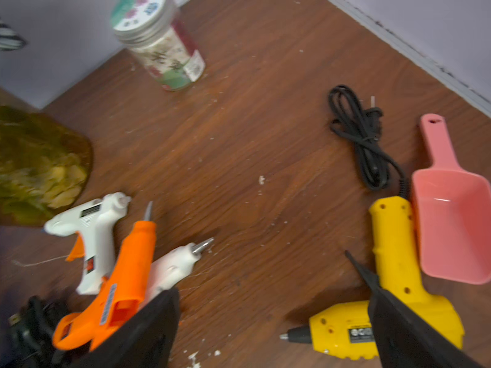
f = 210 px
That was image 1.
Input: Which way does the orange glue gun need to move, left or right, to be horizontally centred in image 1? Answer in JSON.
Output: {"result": "right"}
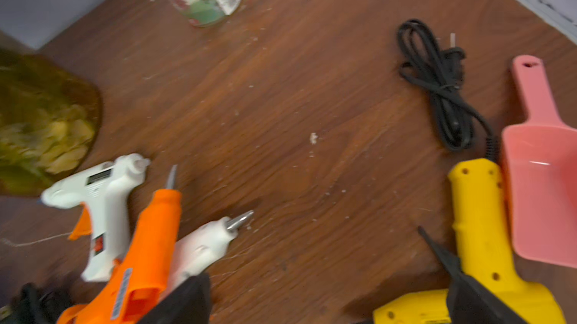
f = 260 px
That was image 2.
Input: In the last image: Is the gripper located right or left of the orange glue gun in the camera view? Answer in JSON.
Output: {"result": "right"}
